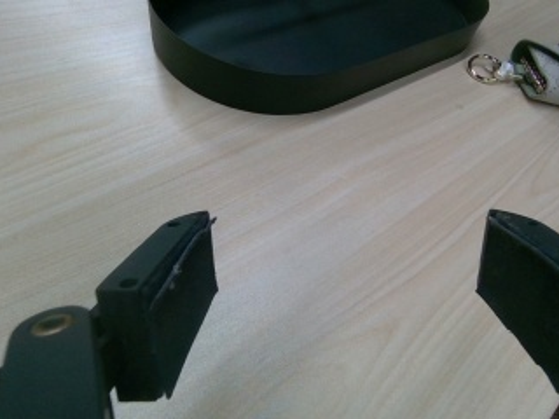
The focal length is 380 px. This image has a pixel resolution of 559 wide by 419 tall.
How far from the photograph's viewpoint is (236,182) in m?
0.197

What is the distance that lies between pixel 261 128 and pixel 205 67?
1.77 inches

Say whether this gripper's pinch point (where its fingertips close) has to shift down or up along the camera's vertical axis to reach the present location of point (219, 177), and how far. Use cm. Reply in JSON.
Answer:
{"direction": "up", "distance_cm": 2.3}

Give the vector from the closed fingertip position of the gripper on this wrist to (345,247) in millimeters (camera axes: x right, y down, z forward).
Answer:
(13, 12, 73)

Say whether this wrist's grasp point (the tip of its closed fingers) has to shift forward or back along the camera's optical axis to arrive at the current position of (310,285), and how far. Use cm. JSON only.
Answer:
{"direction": "forward", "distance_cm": 5.9}

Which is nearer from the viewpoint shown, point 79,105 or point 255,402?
point 255,402

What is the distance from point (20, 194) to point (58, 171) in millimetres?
18

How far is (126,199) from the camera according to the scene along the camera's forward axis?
18.2cm

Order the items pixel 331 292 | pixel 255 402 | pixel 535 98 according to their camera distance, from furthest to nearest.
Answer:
pixel 535 98 → pixel 331 292 → pixel 255 402

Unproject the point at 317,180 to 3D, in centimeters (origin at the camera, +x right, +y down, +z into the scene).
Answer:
(2.1, -1.6, 20.6)

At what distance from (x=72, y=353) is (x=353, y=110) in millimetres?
219

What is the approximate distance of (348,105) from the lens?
0.246 m

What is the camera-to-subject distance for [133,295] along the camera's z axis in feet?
0.219

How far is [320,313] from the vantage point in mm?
163

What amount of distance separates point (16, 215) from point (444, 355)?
19.4 centimetres

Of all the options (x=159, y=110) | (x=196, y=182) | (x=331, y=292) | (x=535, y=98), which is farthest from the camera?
(x=535, y=98)

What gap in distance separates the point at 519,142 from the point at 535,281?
0.223 meters

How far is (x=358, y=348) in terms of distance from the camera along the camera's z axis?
15.7 cm

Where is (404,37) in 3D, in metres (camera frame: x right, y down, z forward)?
(0.104, -0.143, 0.306)

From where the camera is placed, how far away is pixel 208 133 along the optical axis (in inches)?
8.41

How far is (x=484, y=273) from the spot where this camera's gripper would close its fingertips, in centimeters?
3.9

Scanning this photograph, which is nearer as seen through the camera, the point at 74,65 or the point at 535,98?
the point at 74,65

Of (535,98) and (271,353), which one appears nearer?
(271,353)

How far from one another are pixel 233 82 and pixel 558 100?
0.251 m

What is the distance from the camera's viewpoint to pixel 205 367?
0.145m

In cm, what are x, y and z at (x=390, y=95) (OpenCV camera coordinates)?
(7.8, -8.0, 26.0)

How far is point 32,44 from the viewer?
0.234 metres
